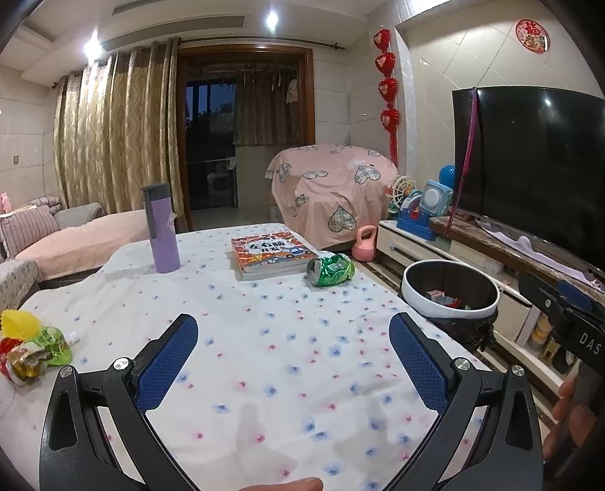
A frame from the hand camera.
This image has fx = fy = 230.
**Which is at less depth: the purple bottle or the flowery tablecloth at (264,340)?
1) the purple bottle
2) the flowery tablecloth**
2

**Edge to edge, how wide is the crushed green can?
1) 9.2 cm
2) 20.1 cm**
1

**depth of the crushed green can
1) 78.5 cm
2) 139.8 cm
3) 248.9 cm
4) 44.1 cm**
4

